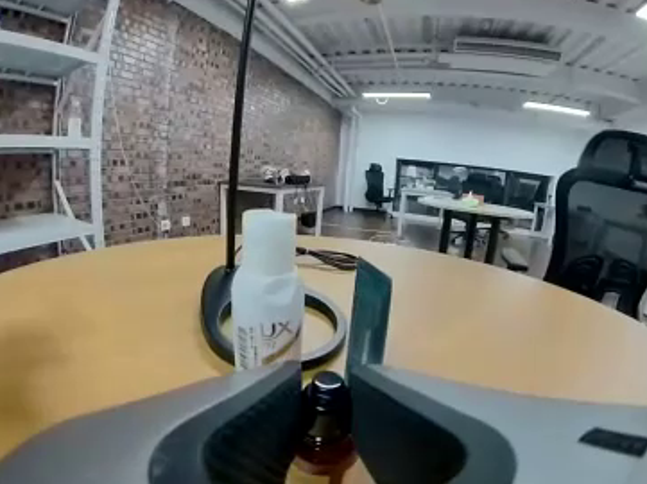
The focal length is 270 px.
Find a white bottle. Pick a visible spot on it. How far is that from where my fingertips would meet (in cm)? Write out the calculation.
Where the fingertips would meet: pixel (336, 349), depth ~ 11.0 cm
White bottle: pixel (267, 296), depth ~ 13.0 cm
Ahead = object depth - fingertip depth = 13.0 - 11.0 = 2.0 cm
Right of the fingertips ~ -3.2 cm
Down from the fingertips ~ -1.8 cm
Straight-line distance = sqrt(ahead**2 + right**2 + down**2) = sqrt(2.0**2 + (-3.2)**2 + (-1.8)**2) = 4.2 cm
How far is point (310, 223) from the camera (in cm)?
386.2
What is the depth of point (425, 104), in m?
4.735
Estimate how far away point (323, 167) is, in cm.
546.9
